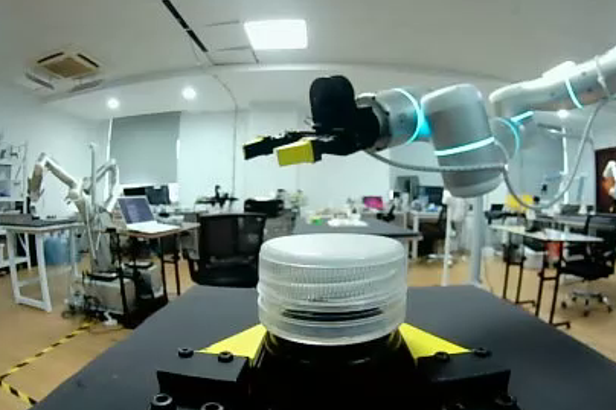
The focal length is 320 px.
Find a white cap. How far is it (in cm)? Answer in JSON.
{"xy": [331, 288], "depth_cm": 8.1}
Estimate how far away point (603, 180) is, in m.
3.900
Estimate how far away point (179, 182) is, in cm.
344.1
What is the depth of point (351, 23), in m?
2.125
